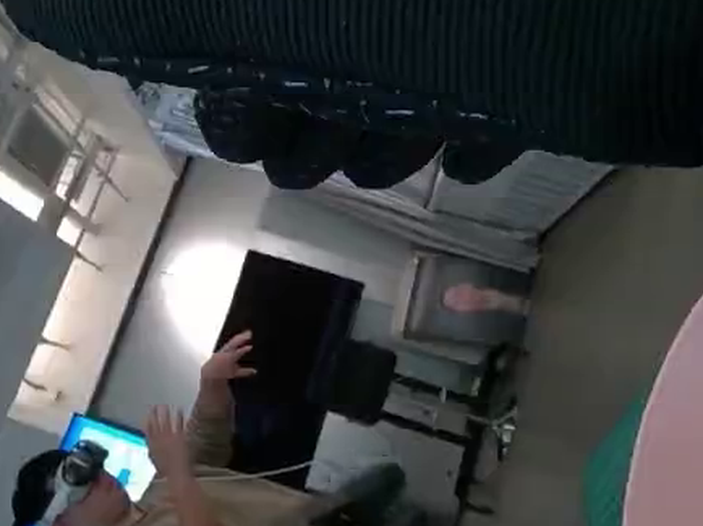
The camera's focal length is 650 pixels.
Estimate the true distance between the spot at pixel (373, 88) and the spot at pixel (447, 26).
0.4 in
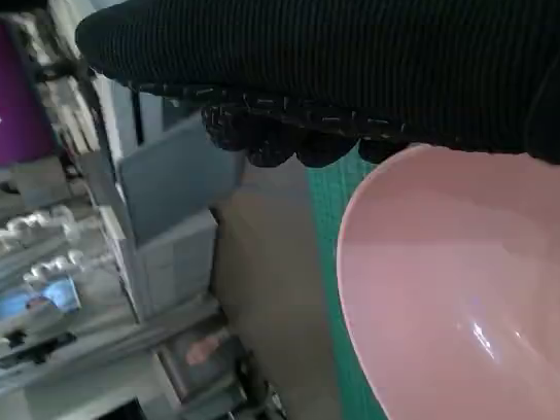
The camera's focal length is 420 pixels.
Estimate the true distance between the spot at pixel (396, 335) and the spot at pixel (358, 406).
11.3 in
